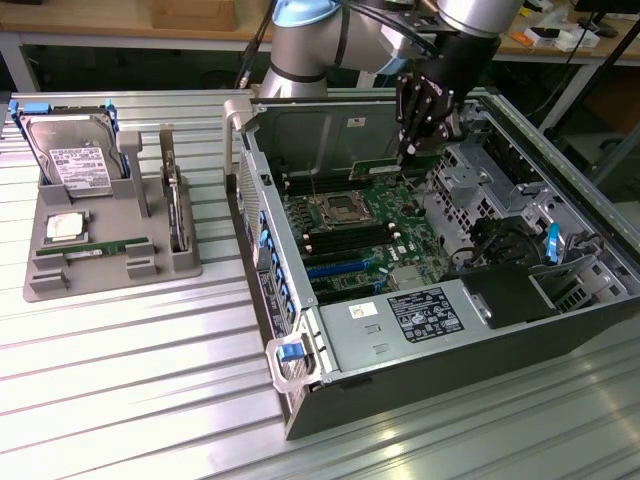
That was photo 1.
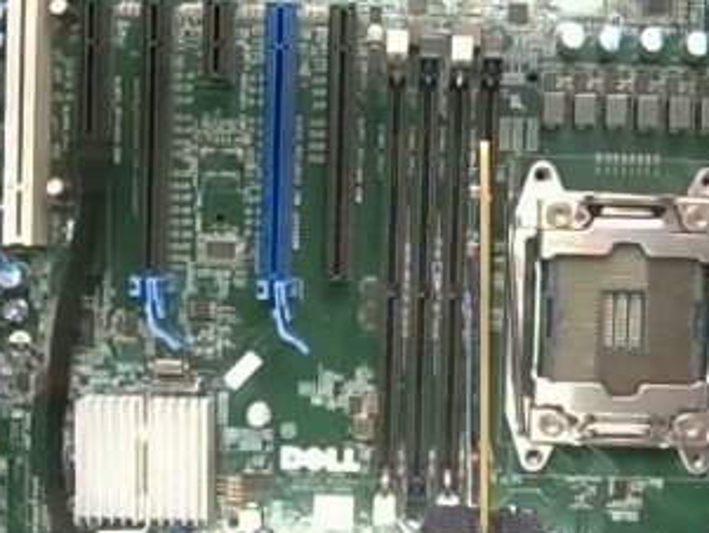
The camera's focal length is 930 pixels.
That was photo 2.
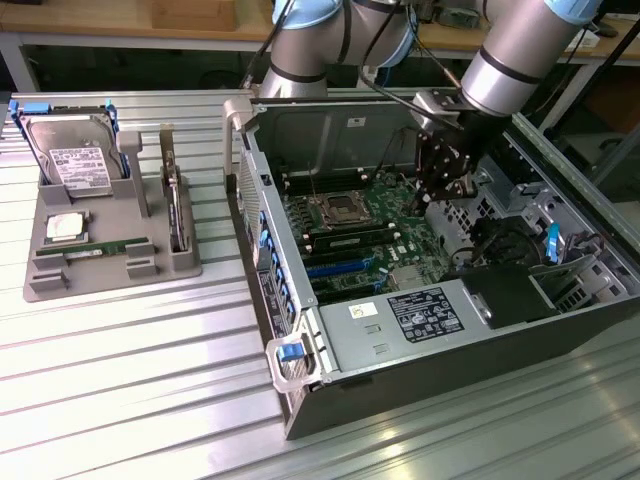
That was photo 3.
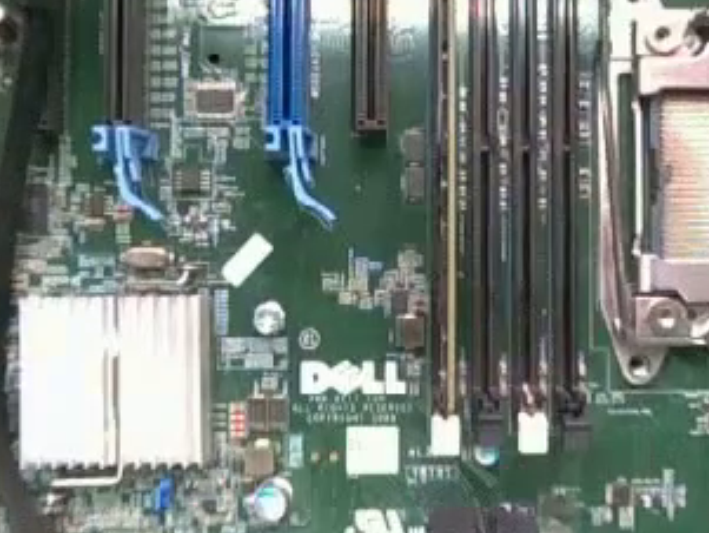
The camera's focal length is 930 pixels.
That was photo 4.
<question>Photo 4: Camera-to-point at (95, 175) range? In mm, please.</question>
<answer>238</answer>
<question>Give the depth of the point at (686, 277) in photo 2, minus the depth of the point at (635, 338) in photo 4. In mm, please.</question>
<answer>77</answer>
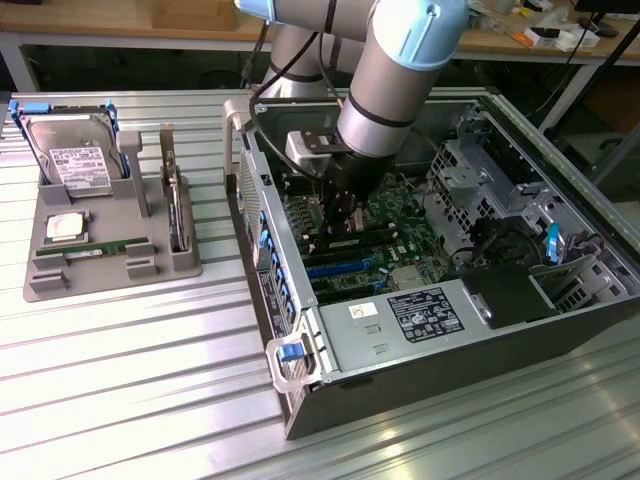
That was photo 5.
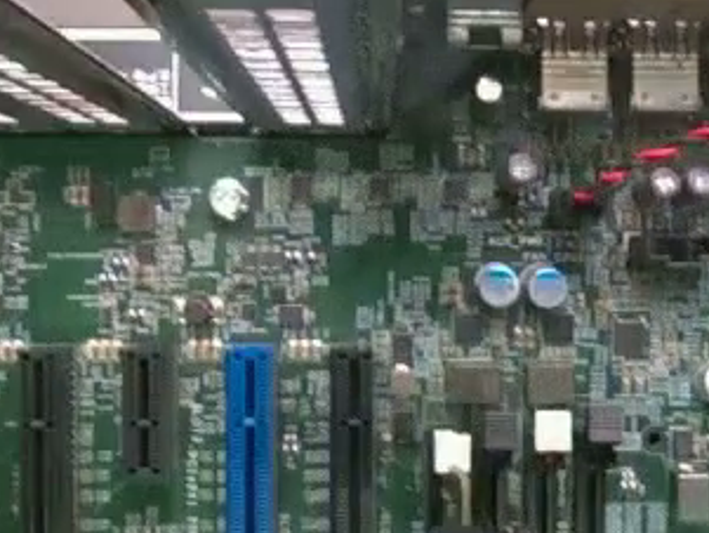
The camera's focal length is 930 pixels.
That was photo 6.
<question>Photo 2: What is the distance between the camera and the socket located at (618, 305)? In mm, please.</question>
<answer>304</answer>
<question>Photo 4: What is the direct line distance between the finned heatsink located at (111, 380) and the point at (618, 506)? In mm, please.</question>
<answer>129</answer>
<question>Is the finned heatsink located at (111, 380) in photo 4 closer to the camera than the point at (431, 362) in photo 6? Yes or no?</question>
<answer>No</answer>
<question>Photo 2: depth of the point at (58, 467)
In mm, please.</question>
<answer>319</answer>
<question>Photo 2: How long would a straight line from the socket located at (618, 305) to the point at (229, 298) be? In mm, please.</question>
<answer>130</answer>
